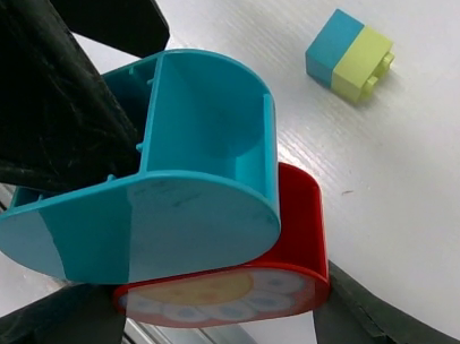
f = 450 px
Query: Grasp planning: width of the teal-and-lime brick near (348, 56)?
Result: 0.042 m
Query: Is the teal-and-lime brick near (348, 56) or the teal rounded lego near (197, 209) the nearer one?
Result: the teal rounded lego
